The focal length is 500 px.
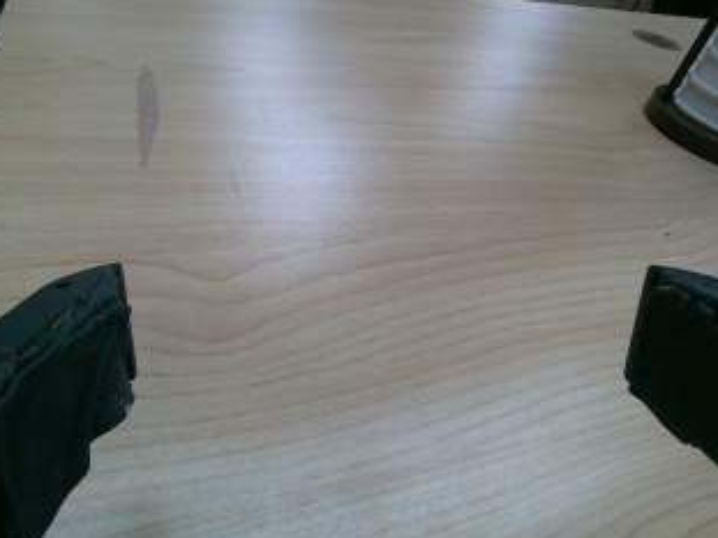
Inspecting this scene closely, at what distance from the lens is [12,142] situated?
194mm

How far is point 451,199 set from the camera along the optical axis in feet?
0.747

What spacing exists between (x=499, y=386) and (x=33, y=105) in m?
0.226

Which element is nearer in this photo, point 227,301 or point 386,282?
point 227,301

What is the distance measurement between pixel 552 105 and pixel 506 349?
225 millimetres

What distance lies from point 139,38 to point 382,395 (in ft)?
0.843

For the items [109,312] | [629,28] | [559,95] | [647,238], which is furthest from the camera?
[629,28]

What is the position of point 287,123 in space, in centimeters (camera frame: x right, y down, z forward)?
(-3.6, -7.2, 24.7)

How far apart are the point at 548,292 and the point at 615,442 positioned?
0.201 feet

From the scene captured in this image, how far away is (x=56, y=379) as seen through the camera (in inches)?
2.50

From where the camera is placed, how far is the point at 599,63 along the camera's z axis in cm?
41.8

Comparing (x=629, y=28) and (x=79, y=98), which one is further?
(x=629, y=28)

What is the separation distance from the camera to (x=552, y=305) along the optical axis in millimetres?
191

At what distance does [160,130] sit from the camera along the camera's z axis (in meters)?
0.220

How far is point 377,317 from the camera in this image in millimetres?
167

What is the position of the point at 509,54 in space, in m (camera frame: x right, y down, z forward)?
(0.114, -0.164, 0.390)

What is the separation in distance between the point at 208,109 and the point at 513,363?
0.182 m

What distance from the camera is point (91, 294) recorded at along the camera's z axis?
73mm

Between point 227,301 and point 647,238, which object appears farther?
point 647,238

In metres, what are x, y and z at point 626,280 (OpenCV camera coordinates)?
(0.109, 0.005, 0.211)

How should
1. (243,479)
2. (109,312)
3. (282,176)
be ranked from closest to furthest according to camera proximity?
(109,312) → (243,479) → (282,176)

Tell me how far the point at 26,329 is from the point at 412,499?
9.9cm

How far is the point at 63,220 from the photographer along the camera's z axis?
0.169 metres
